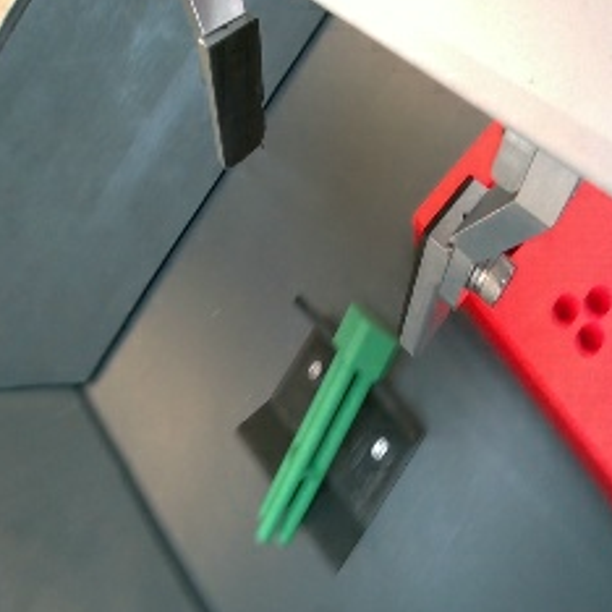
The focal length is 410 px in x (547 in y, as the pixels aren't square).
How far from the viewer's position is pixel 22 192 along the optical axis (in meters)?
0.392

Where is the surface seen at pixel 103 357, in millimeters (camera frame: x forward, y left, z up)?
(453, 228, -43)

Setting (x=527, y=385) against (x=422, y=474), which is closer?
(x=527, y=385)

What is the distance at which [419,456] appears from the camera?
34.1cm

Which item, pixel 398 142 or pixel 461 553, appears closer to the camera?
pixel 461 553

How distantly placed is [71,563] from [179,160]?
304 mm

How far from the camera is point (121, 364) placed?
1.458 ft

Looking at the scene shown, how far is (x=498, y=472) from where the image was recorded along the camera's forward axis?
1.055 feet

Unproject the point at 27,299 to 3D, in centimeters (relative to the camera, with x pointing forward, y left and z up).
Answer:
(41.4, 28.8, 0.5)

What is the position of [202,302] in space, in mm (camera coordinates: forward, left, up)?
(426, 108, 3)

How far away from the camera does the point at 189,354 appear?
0.421m

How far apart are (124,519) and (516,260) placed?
387 mm

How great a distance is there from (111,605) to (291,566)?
0.522 ft

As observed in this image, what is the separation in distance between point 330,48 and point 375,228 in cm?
16.2

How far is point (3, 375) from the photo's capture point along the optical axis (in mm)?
424

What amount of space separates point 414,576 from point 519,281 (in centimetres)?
19.2

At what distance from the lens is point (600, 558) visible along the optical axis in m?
0.294

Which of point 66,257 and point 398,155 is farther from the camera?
point 66,257

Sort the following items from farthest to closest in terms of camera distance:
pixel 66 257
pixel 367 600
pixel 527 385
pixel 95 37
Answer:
pixel 66 257 > pixel 95 37 > pixel 367 600 > pixel 527 385

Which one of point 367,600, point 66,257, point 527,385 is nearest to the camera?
point 527,385

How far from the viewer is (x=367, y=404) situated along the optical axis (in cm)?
35.3

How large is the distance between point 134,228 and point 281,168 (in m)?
0.162

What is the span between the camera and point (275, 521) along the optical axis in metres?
0.304
